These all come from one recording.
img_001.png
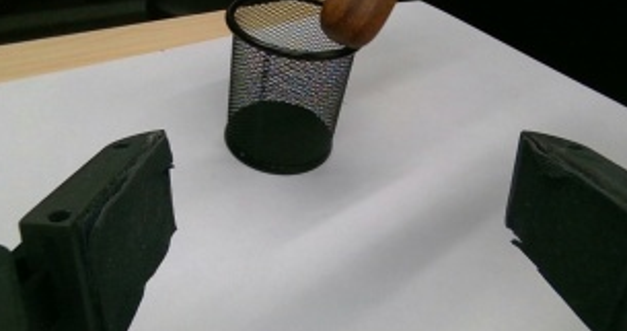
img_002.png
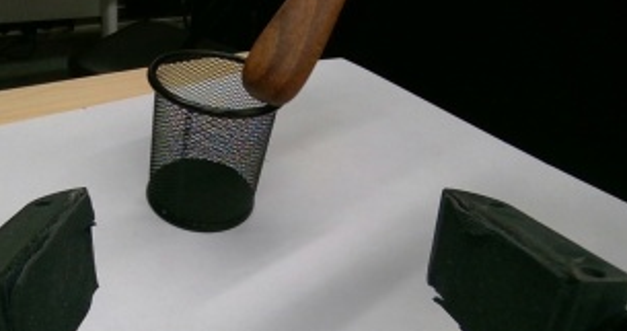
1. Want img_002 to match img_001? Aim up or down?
down
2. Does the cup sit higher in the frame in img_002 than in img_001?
no
